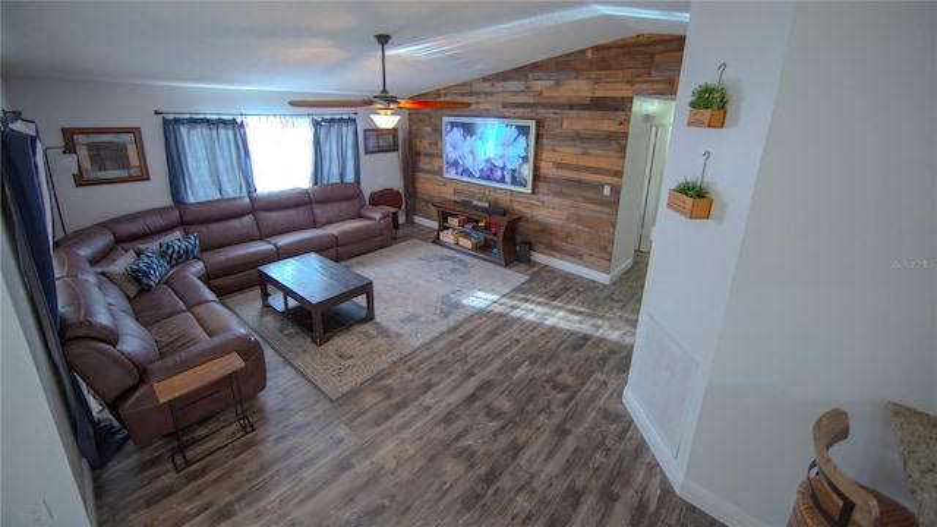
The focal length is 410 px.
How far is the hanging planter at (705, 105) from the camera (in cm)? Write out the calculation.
Endpoints: (707, 82), (707, 127)
Actual size ~ 22.2 cm
Apparent size = 127 - 82 = 45 px
Depth = focal length * actual size / apparent size = 410 * 22.2 / 45 = 202.3 cm
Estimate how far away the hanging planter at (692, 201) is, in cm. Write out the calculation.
Endpoints: (667, 200), (713, 200)
Actual size ~ 24.0 cm
Apparent size = 713 - 667 = 46 px
Depth = focal length * actual size / apparent size = 410 * 24.0 / 46 = 213.9 cm
